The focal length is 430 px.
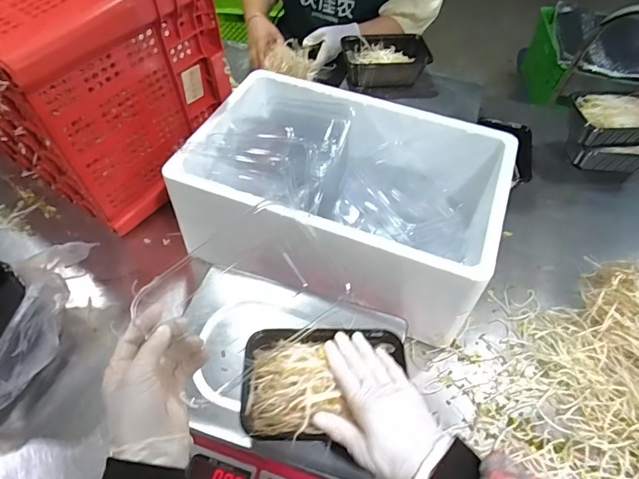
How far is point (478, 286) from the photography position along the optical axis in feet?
1.768

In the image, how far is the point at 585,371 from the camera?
659 millimetres

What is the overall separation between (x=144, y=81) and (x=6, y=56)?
19.1cm

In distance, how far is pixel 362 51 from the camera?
37.09 inches

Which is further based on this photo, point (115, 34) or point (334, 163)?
point (334, 163)

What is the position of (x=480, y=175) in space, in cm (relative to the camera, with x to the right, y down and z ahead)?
(27.9, -11.2, 75.5)

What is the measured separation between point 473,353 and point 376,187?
13.33 inches

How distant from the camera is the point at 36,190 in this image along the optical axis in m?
0.862

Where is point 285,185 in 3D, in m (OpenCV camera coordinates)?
(-0.053, -0.085, 0.686)

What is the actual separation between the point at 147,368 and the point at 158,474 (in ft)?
0.268

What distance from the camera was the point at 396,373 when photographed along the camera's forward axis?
1.537 feet

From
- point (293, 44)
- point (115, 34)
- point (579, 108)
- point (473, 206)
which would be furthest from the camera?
point (293, 44)

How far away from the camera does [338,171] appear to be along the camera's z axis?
73.9 cm

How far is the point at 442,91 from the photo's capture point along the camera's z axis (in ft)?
3.030

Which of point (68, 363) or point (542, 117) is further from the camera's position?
point (542, 117)

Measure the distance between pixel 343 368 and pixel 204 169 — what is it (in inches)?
15.35

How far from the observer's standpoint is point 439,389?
64.4cm

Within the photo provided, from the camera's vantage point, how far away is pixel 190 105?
0.783m

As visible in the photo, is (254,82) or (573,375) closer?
(573,375)

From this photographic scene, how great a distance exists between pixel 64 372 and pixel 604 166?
111.8cm

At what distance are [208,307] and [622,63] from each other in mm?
2080

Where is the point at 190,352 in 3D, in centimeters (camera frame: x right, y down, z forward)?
(-11.9, 10.4, 40.1)

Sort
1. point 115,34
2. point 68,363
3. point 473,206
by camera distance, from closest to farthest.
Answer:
point 115,34
point 68,363
point 473,206
